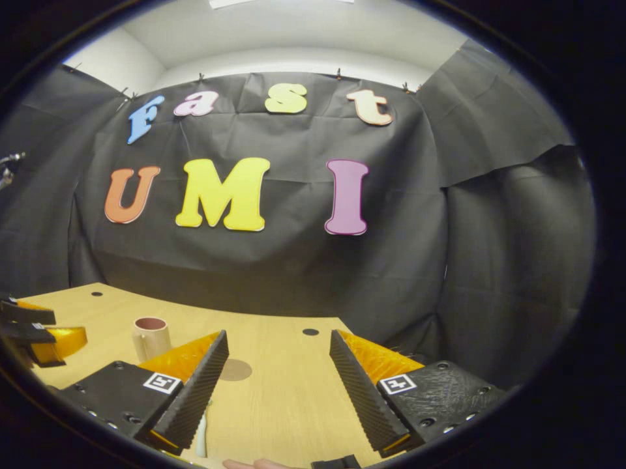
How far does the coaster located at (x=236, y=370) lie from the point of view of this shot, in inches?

13.5 inches

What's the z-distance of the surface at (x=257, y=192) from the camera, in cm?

74.4 centimetres

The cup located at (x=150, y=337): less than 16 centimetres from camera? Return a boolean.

False

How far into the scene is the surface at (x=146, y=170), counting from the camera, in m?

0.702 metres

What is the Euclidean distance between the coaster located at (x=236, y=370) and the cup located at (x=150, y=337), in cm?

20.2 centimetres

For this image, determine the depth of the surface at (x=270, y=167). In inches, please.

29.9 inches

